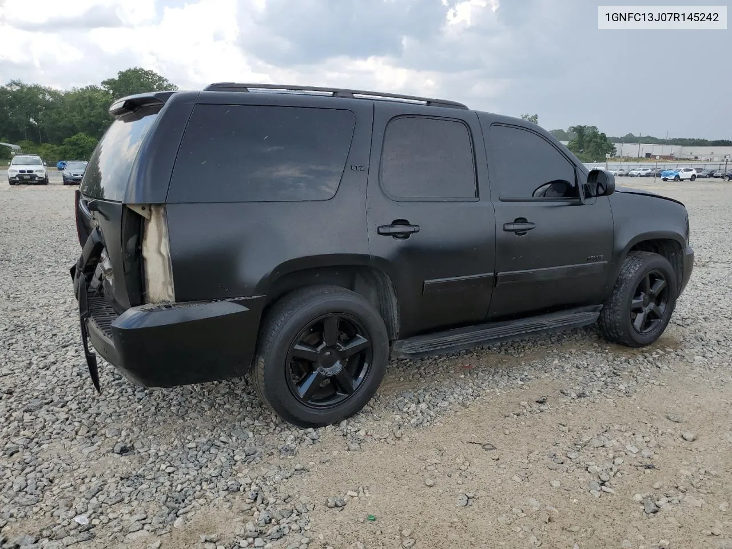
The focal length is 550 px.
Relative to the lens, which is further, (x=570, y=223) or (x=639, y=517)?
(x=570, y=223)

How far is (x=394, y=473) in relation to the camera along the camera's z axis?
283 centimetres

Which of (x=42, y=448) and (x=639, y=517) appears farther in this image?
(x=42, y=448)

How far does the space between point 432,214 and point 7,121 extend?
95236 mm

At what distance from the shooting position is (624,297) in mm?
4418

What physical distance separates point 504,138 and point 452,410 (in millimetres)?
1911

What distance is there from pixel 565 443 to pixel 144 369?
231 centimetres

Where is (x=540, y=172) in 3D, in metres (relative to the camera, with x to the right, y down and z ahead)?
(1.28, -0.74, 4.05)

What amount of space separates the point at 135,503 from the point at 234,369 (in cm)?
79

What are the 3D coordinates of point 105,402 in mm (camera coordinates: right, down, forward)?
(-1682, 829, 3562)

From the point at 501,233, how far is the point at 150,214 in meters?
2.21

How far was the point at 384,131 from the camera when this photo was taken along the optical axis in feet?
11.1

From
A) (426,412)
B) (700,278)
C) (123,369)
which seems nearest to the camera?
(123,369)

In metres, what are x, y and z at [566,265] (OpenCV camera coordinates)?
(1.47, -0.06, 4.04)

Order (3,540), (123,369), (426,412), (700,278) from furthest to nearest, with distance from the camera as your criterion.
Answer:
(700,278) → (426,412) → (123,369) → (3,540)

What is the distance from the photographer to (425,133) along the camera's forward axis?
3553mm

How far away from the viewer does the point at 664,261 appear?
15.0 ft

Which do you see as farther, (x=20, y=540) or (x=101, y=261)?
(x=101, y=261)

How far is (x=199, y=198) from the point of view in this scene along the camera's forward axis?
9.11 ft

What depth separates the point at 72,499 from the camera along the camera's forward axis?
102 inches

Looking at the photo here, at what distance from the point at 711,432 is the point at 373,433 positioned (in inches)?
78.3

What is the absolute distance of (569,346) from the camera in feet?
15.4

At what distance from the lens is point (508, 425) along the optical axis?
10.9 ft
